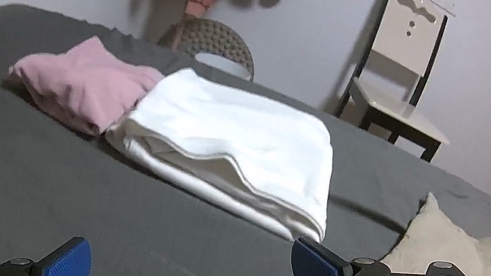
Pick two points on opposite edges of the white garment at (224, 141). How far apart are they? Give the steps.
True size ≈ 20.9 cm
Endpoints: (140, 101), (328, 191)
Apparent size = sqrt((328 - 140)^2 + (191 - 101)^2) = 208 px
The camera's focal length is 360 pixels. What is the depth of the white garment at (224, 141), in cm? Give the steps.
Depth = focal length * true size / apparent size = 360 * 20.9 / 208 = 36.2 cm
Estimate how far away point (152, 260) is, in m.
0.248
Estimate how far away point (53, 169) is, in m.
0.293
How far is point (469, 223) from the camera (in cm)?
46.5
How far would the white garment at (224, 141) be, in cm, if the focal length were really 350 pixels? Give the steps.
Depth = focal length * true size / apparent size = 350 * 20.9 / 208 = 35.2 cm
